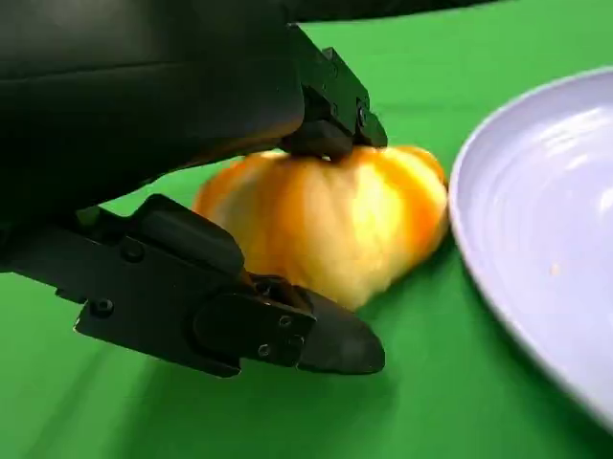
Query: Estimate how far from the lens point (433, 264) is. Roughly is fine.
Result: 15 centimetres
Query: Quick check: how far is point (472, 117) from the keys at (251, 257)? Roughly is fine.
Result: Not found
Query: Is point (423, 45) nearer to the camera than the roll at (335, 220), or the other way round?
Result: The roll at (335, 220)
